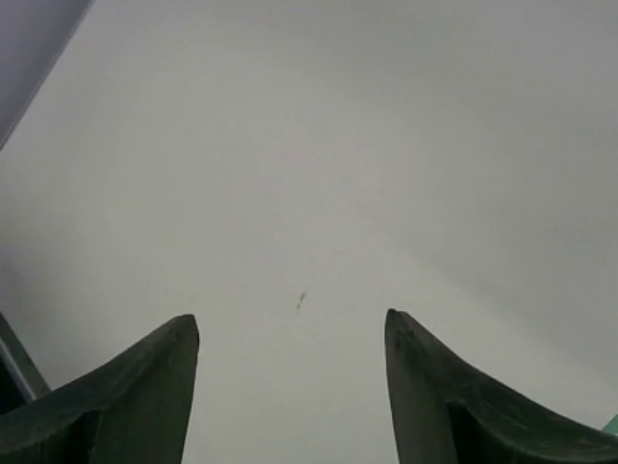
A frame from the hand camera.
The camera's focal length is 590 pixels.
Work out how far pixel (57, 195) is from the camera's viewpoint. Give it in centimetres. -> about 55.2 centimetres
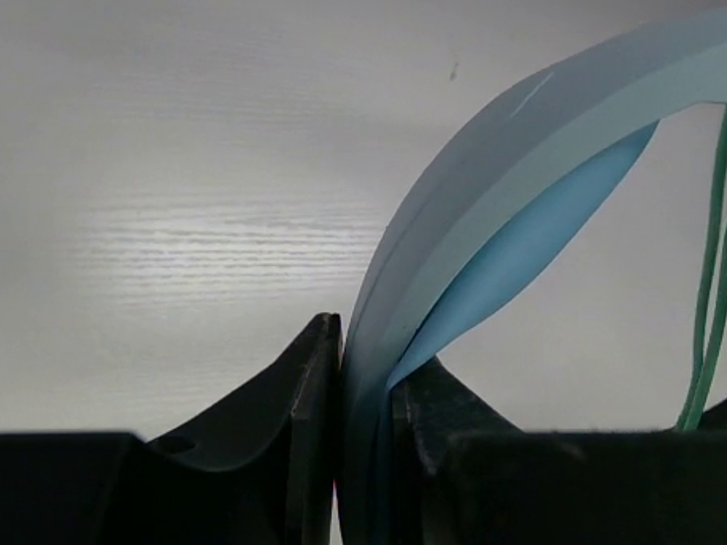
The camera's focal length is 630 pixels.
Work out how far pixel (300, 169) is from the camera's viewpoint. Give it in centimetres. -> about 40.7 centimetres
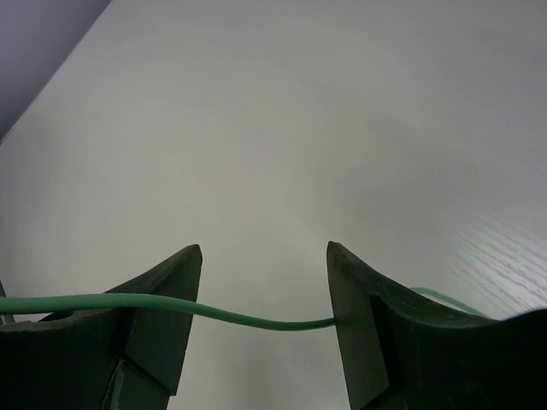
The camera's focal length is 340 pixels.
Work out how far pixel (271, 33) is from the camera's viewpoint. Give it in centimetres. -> about 35.8 centimetres
